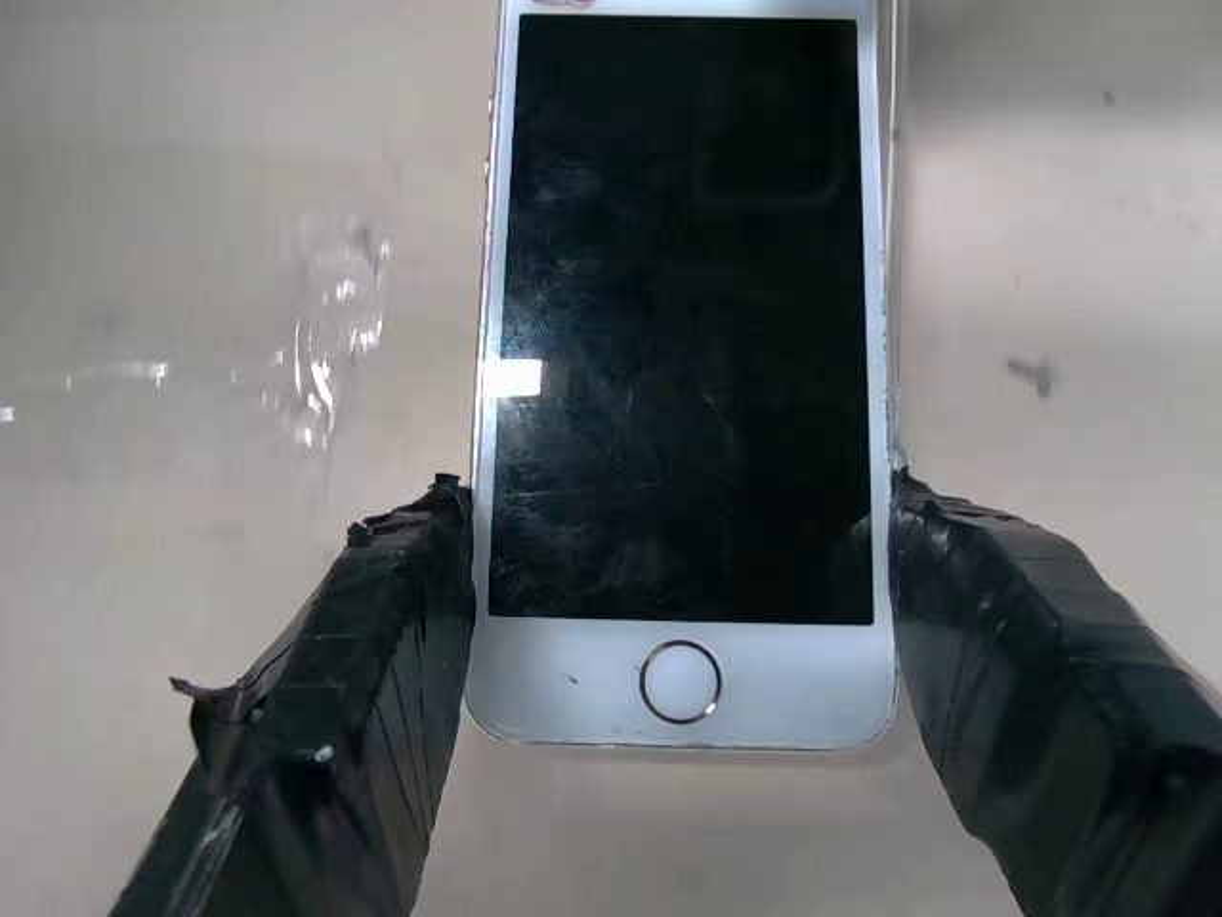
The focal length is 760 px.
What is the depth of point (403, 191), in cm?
11.9
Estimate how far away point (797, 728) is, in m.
0.093
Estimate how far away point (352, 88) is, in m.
0.121
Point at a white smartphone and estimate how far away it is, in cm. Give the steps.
Pixel: (684, 373)
Edges: (478, 375), (888, 375)
Span in pixels = 888 − 478 = 410 px
Physical span ≈ 5.6 cm
Distance from the camera = focal length × physical span ÷ span in pixels = 760 × 5.6 ÷ 410 = 10.4 cm
